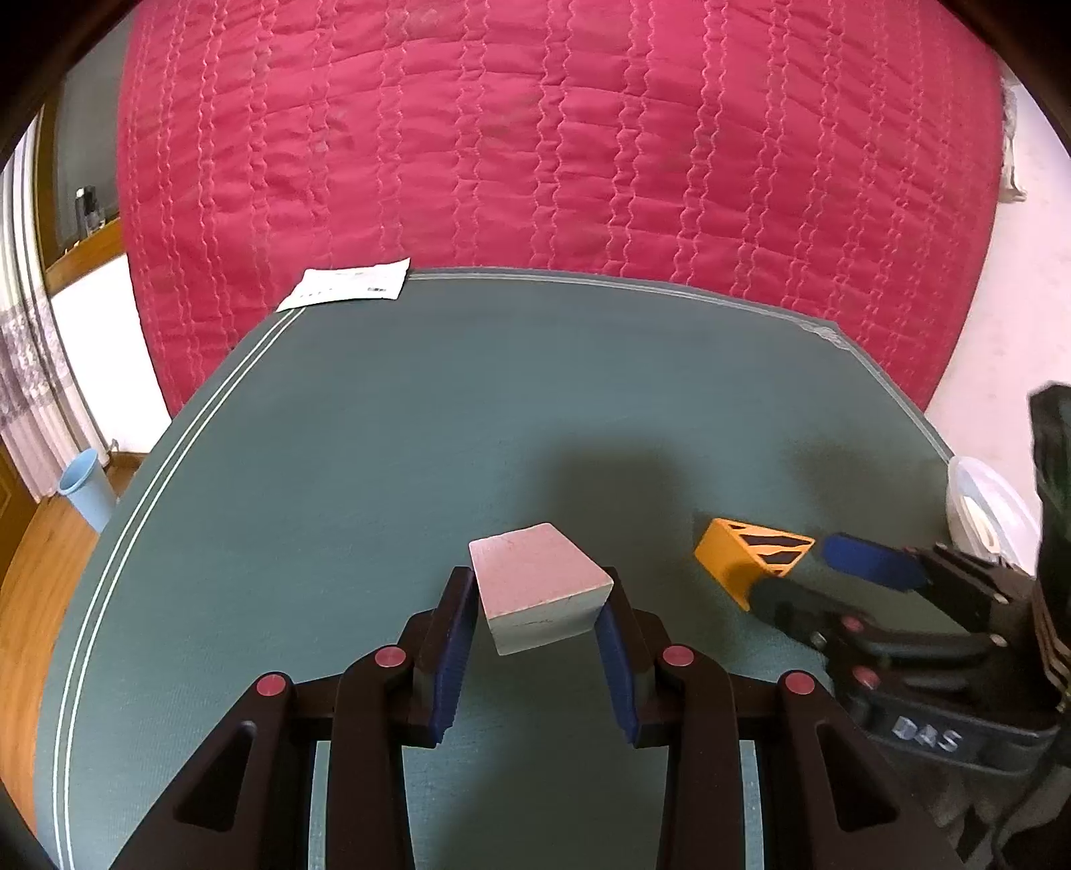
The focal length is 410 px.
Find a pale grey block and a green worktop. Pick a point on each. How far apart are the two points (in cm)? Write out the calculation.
Pale grey block: pixel (539, 586), depth ≈ 9.9 cm
Green worktop: pixel (402, 436), depth ≈ 24.0 cm
Gap across the image ≈ 9.6 cm
Depth gap = 24.0 − 9.9 = 14.1 cm
Total distance = √(gap across the image² + depth gap²) = √(9.6² + 14.1²) = 17.1 cm
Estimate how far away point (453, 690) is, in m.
0.079
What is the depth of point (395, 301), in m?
0.384
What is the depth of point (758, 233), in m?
0.463
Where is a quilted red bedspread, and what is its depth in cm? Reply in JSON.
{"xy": [536, 148], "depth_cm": 39.3}
